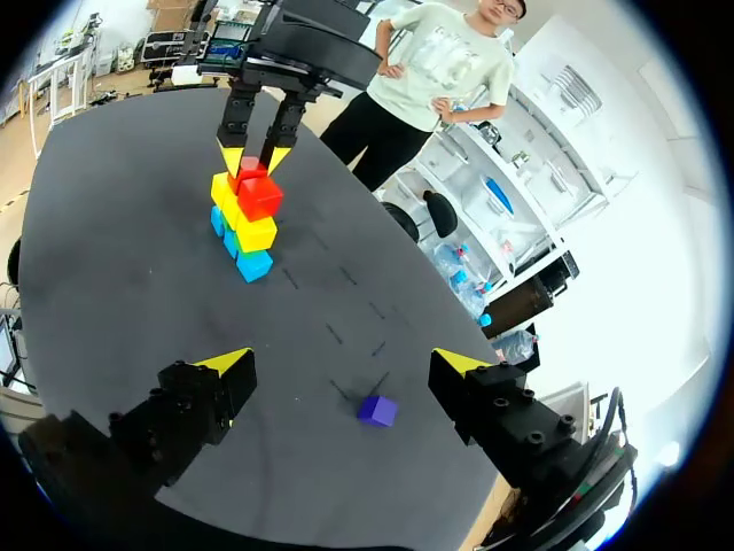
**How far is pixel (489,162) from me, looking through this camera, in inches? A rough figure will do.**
Around 56in

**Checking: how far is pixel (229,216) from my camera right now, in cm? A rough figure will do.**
Around 22cm

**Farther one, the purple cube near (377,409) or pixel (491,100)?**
Pixel (491,100)

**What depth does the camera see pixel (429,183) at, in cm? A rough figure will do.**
Around 149cm

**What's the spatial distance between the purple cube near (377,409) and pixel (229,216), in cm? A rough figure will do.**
Around 26cm

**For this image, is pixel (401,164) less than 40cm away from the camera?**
No

